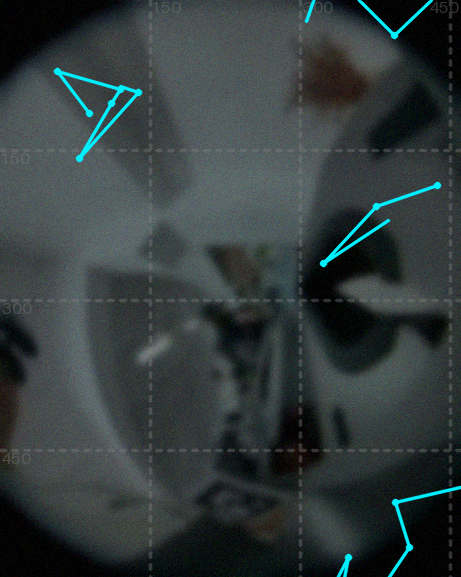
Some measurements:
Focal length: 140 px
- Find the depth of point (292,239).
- 0.80 metres
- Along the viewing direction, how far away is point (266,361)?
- 0.12 metres
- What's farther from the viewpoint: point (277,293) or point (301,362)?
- Point (277,293)
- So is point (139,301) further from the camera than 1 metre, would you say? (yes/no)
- Yes
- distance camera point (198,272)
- 2.15 metres
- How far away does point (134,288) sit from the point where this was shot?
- 2.23 metres
